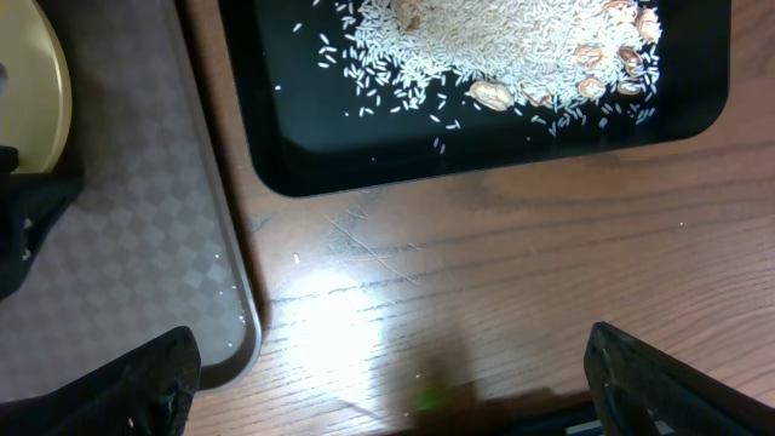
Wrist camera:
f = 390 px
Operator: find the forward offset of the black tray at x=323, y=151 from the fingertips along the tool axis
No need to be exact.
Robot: The black tray at x=323, y=151 is 18 cm ahead.
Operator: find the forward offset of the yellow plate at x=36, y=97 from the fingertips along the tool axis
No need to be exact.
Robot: The yellow plate at x=36, y=97 is 18 cm ahead.
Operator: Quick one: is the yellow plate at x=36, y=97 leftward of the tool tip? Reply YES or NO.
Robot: YES
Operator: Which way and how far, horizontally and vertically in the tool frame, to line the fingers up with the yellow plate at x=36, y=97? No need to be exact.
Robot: Move the gripper 22 cm to the left and 4 cm up.
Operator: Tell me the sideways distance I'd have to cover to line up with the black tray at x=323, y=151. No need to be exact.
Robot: Something like 4 cm to the left.
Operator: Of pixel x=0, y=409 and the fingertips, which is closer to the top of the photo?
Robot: The fingertips are nearer the top of the photo than pixel x=0, y=409.
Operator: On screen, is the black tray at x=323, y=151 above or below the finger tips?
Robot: The black tray at x=323, y=151 appears above the finger tips in the photo.
